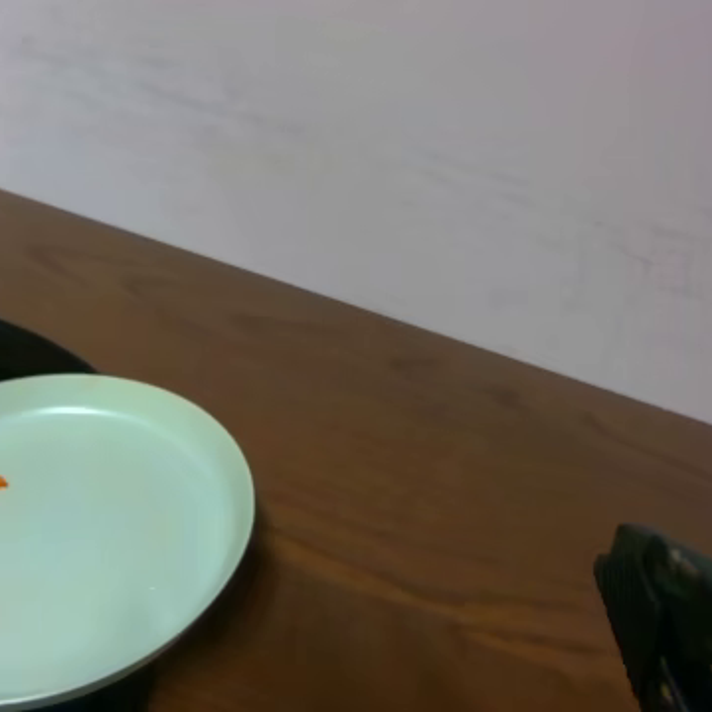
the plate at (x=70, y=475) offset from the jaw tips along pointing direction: 20 cm
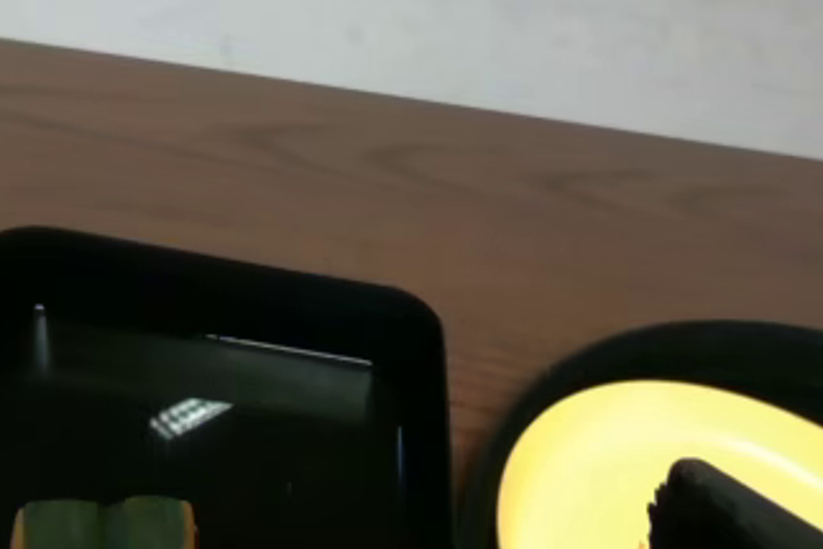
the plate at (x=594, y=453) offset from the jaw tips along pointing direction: 18 cm
